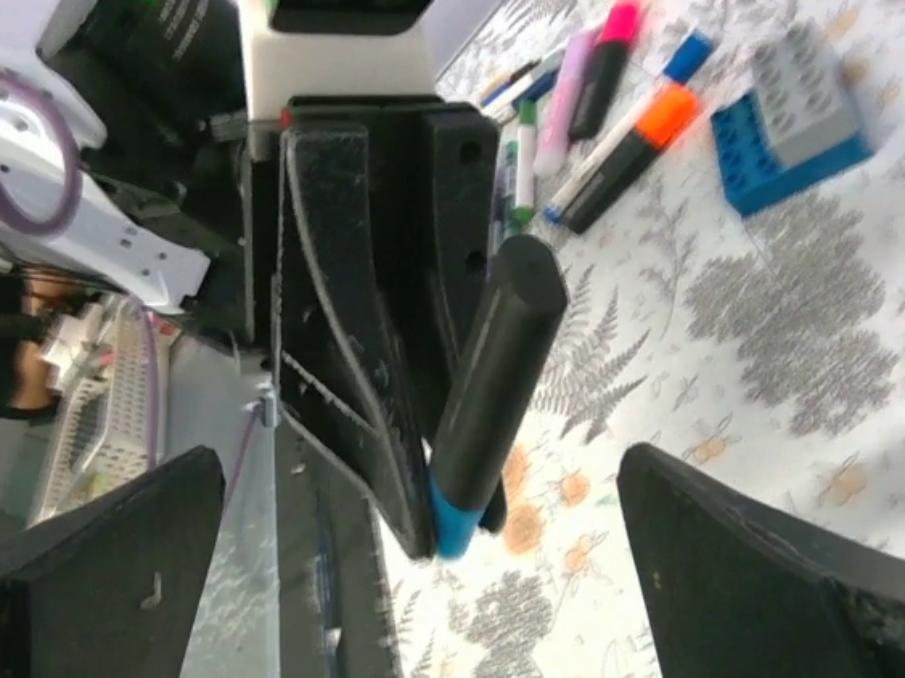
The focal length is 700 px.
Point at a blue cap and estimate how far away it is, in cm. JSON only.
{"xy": [695, 50], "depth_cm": 42.6}
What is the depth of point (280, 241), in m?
0.210
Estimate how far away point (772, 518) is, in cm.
9.7
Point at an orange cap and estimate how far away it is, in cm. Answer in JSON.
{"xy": [671, 113], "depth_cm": 41.8}
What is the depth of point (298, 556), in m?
0.555
